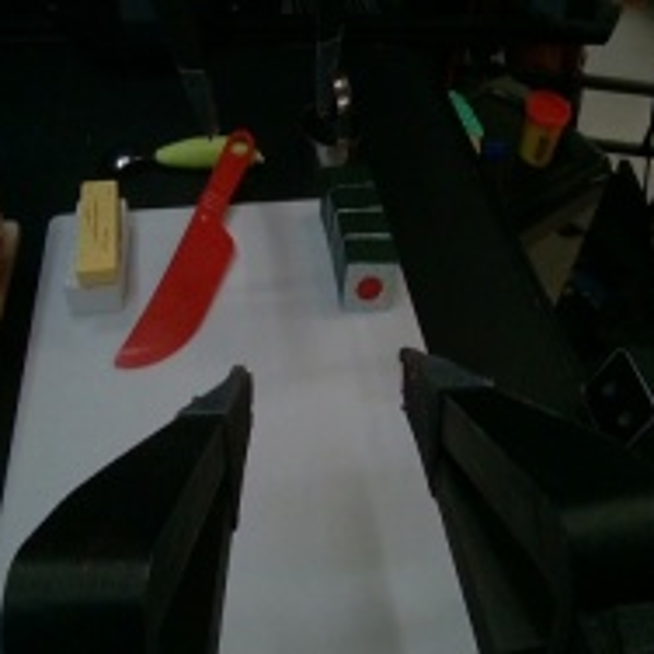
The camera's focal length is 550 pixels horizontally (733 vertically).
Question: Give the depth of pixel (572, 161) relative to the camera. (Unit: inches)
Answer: approx. 37.2 inches

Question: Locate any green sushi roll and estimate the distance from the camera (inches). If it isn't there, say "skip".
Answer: (356, 231), 15.8 inches

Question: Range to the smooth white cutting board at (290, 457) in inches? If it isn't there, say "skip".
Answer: approx. 13.8 inches

